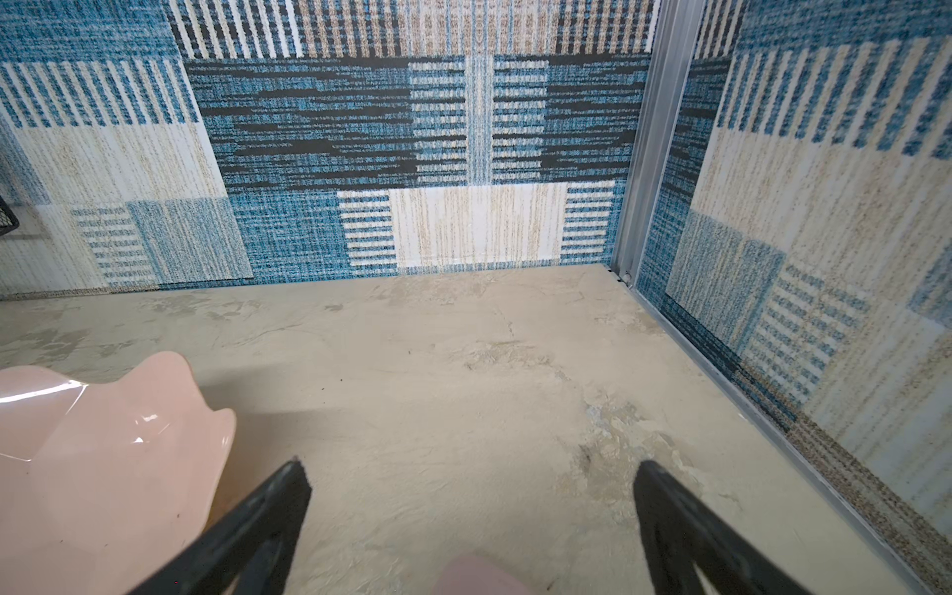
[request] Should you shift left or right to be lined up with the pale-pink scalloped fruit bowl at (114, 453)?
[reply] Left.
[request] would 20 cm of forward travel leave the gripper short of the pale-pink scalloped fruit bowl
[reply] No.
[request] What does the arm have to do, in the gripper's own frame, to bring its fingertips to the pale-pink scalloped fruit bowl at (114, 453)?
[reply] Left 23.4 cm, then down 10.1 cm, then forward 9.4 cm.
